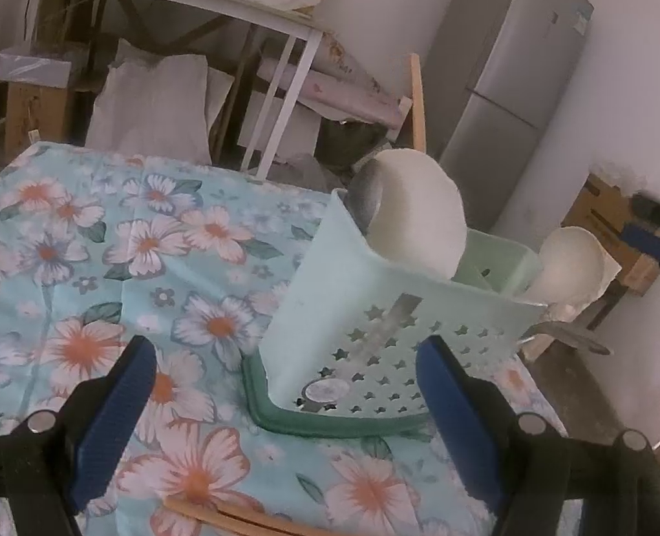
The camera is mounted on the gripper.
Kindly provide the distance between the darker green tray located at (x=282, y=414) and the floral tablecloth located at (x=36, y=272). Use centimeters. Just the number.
19.1

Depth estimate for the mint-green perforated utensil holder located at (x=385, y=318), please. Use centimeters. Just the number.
17.5

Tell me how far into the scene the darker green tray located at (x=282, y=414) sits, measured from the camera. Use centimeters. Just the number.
22.0

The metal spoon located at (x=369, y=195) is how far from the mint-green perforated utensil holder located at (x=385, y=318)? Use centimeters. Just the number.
5.4

